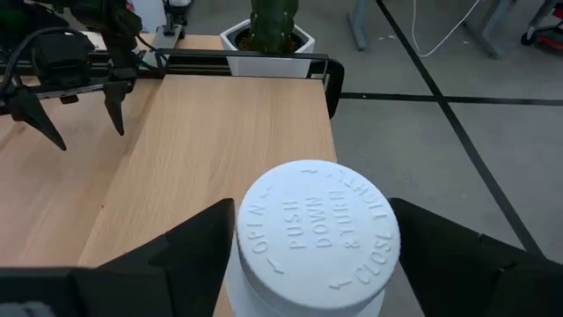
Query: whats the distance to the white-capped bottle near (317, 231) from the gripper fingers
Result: 2.4 centimetres
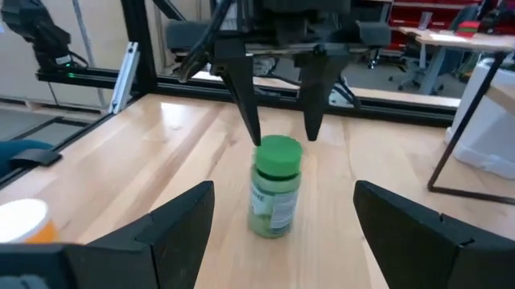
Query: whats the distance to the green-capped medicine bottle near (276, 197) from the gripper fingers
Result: 13.1 centimetres
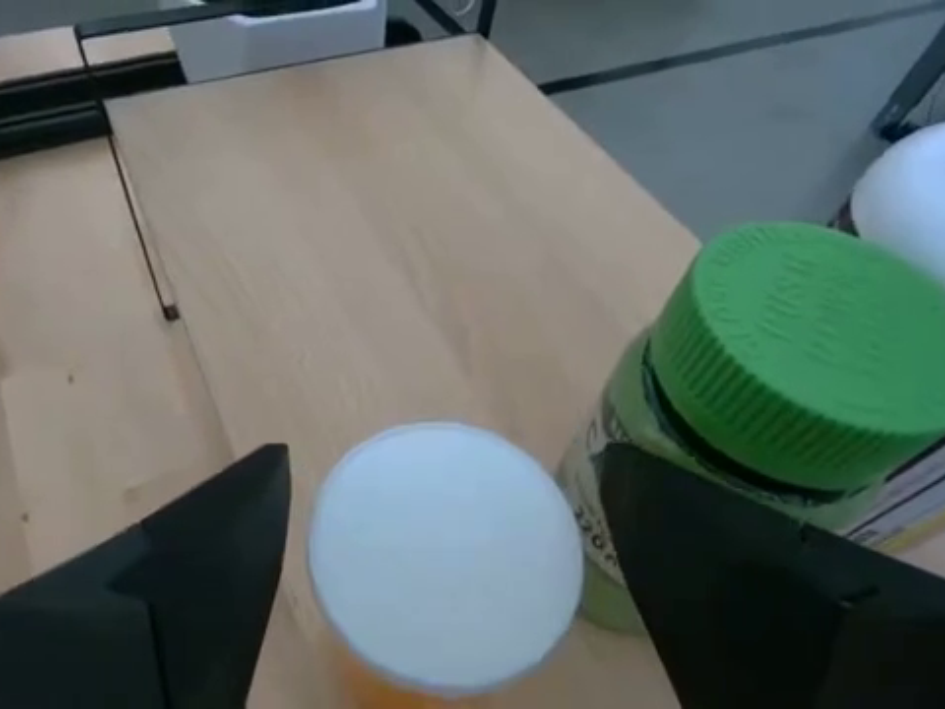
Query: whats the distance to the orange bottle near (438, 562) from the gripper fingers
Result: 1.6 centimetres
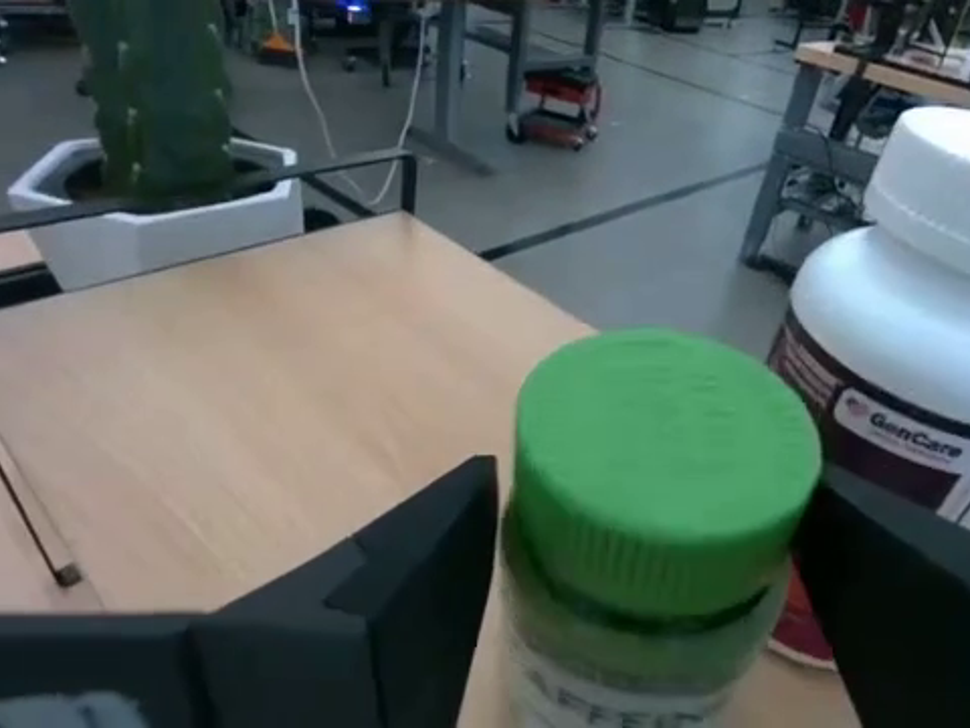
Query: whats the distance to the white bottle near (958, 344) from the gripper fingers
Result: 6.3 centimetres
